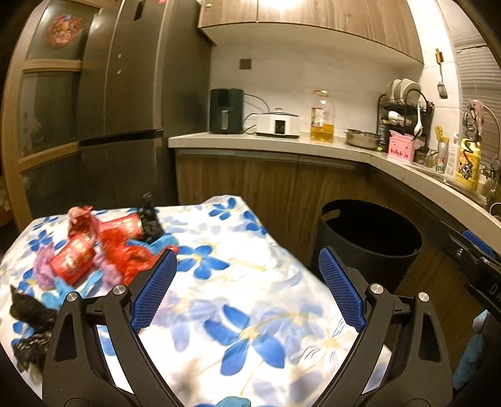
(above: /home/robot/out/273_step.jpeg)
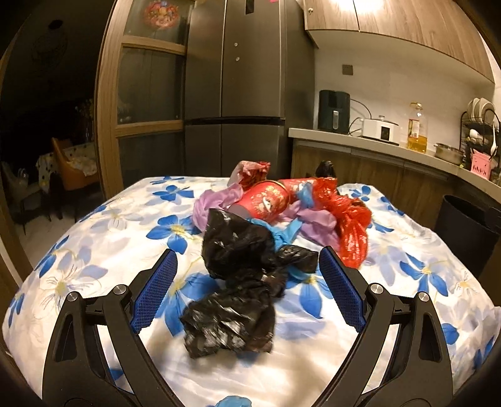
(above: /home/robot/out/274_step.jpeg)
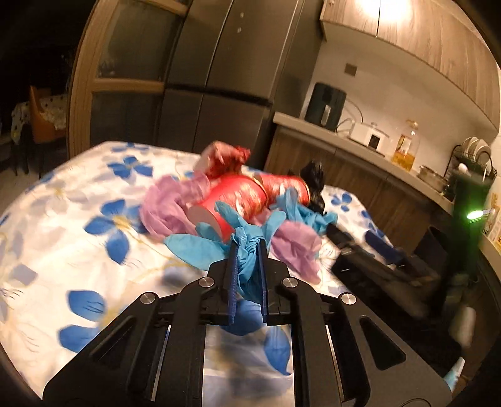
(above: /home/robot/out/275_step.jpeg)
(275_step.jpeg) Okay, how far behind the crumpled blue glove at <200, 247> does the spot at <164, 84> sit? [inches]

Around 34 inches

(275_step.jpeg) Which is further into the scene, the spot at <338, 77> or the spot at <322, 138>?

The spot at <338, 77>

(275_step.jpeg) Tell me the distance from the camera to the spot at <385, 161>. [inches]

Around 28 inches

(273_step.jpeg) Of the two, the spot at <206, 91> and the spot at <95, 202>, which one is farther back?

The spot at <206, 91>

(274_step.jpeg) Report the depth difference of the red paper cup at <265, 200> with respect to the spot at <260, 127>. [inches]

Around -25 inches

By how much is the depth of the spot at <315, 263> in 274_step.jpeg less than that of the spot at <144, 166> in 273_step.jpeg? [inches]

25 inches

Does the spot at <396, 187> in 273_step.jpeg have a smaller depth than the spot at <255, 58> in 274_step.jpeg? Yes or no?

Yes

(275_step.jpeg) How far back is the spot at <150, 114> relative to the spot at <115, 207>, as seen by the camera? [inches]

Around 34 inches

